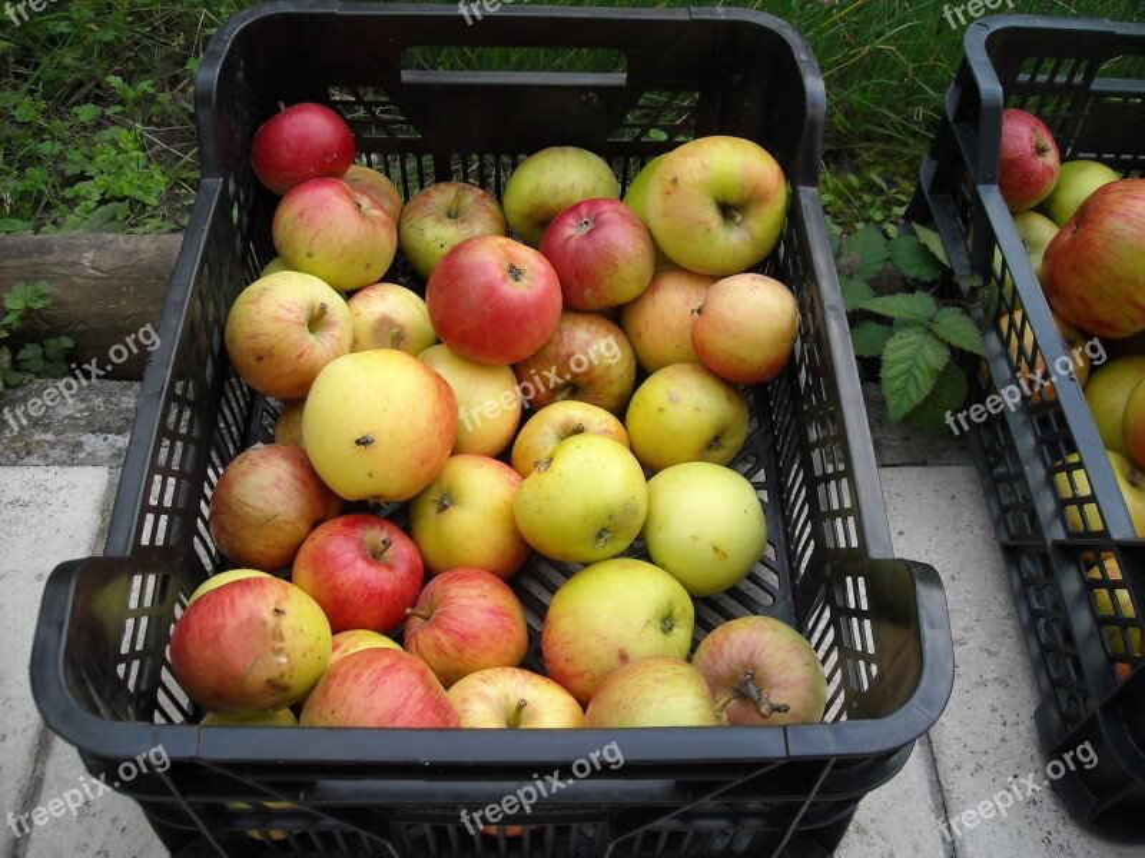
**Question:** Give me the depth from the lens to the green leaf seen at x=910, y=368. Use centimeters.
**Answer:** 89.7 cm

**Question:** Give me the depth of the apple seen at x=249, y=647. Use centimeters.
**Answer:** 66.0 cm

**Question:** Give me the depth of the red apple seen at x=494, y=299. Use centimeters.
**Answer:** 78.5 cm

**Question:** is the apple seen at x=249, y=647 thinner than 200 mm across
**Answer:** yes

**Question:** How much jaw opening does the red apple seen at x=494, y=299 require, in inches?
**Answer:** 3.0 in

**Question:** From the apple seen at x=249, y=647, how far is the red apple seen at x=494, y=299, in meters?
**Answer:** 0.237 m

